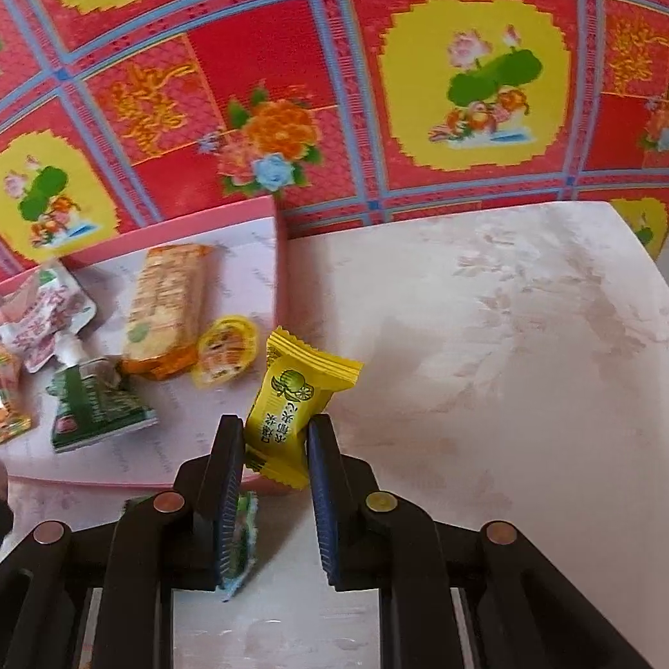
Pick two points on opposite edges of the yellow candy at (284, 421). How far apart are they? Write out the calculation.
Real span: about 4.3 cm
Edge pixels: (261, 475), (317, 349)
Span in the image = sqrt((317 - 261)^2 + (475 - 349)^2) = 138 px
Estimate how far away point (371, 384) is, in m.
0.177
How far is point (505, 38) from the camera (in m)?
0.137
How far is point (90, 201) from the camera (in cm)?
23.6
